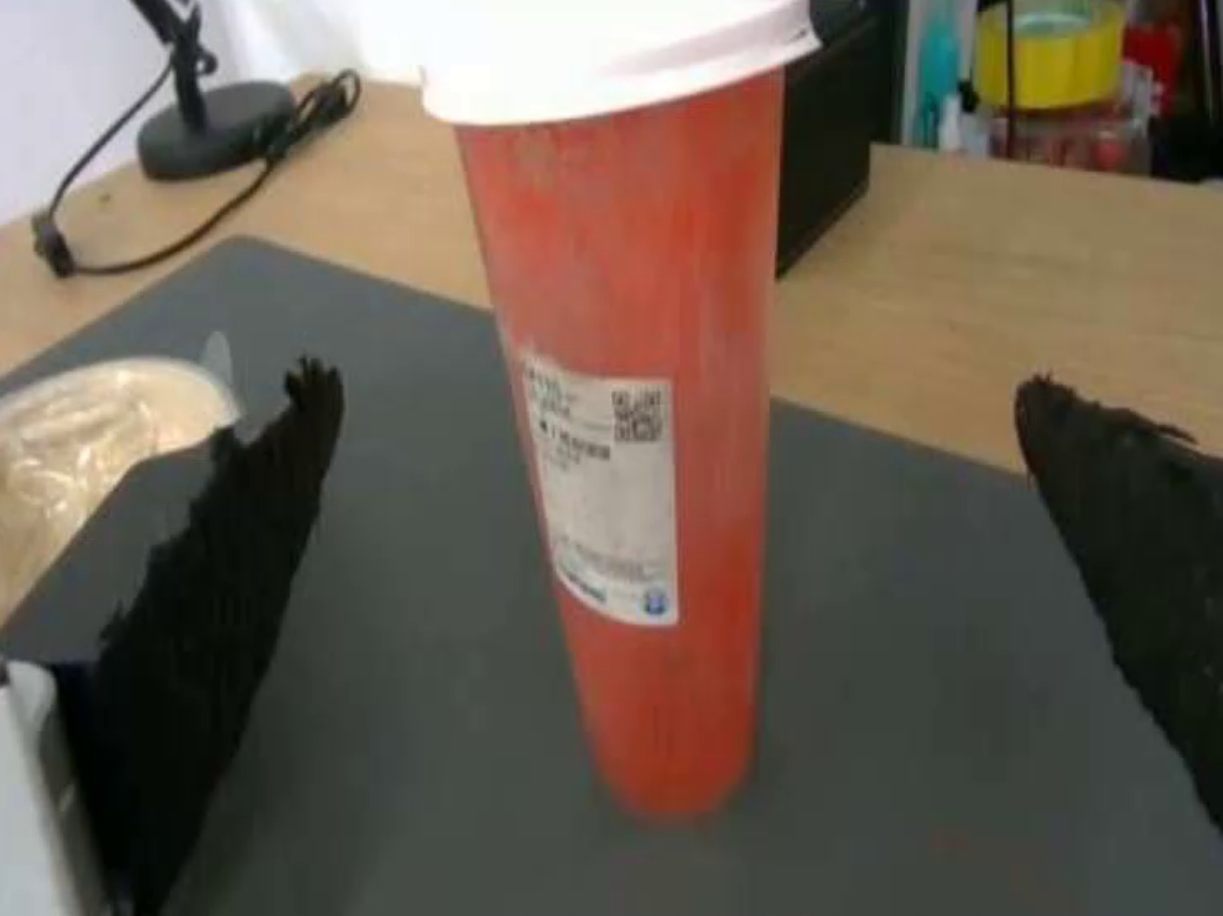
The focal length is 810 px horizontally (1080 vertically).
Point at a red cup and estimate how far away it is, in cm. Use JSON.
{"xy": [628, 220], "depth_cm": 16.3}
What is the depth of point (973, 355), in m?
0.397
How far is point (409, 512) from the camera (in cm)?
37.0
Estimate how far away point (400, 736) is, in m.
0.286
